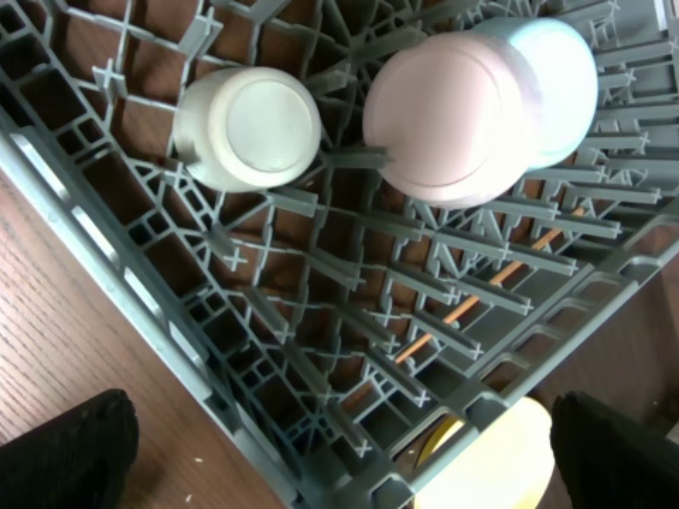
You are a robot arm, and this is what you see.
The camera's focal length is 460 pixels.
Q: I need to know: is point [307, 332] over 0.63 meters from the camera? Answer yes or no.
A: No
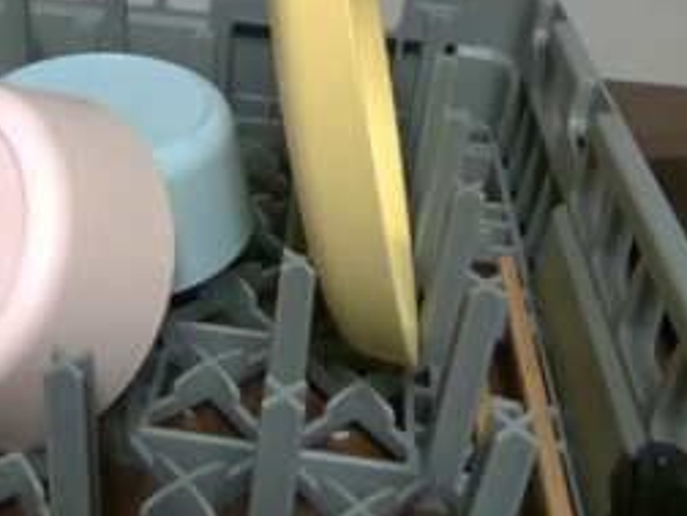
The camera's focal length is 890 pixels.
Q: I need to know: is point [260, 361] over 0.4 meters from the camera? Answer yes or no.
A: No
